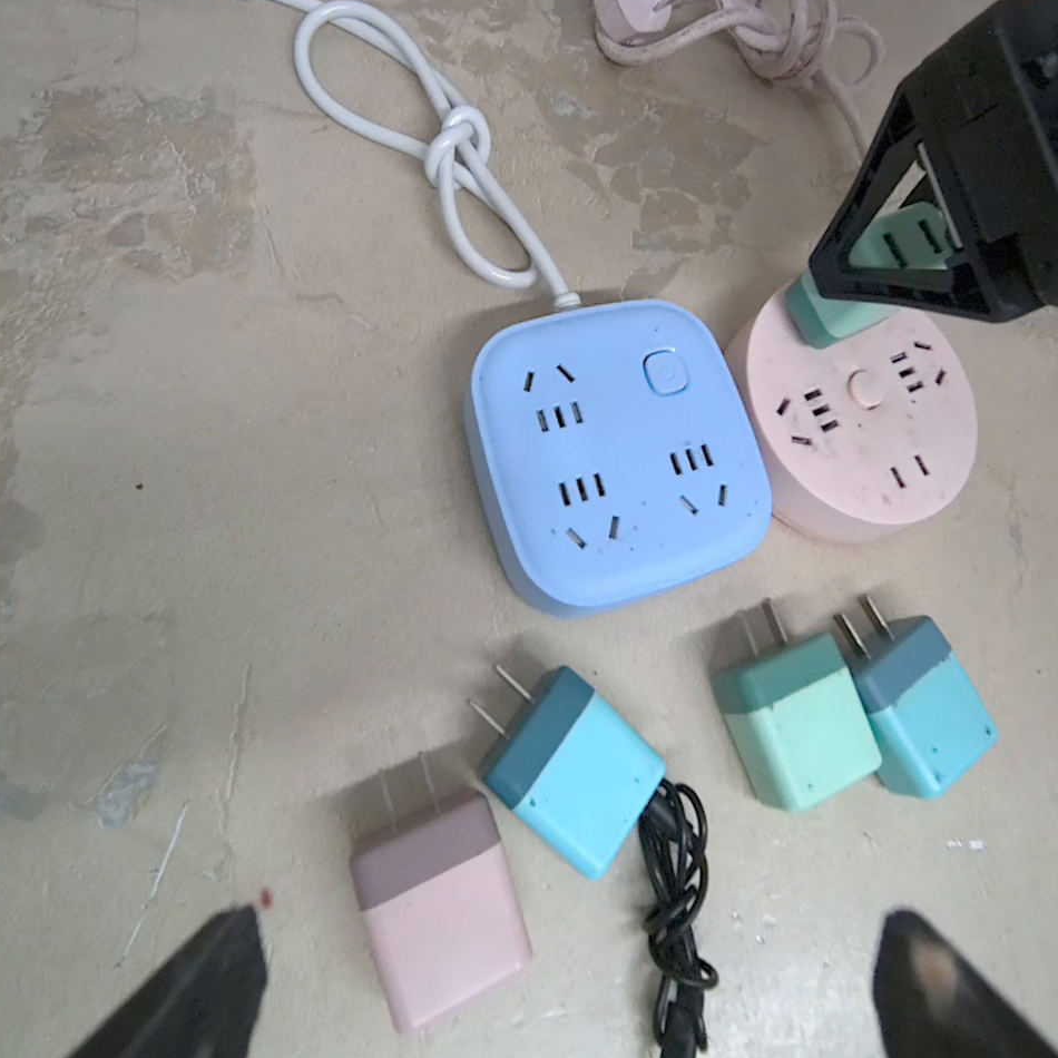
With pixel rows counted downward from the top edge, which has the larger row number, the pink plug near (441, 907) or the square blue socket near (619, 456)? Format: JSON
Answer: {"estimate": "the pink plug"}
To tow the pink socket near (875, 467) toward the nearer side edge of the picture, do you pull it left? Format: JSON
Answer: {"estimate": "no"}
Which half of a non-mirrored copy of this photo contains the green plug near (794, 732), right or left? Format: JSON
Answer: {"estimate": "right"}
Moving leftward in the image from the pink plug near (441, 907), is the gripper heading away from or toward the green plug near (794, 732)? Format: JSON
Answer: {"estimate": "away from"}
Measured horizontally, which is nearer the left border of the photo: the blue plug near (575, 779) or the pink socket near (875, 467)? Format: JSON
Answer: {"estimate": "the blue plug"}
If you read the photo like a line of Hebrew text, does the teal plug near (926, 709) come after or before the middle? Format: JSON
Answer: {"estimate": "before"}
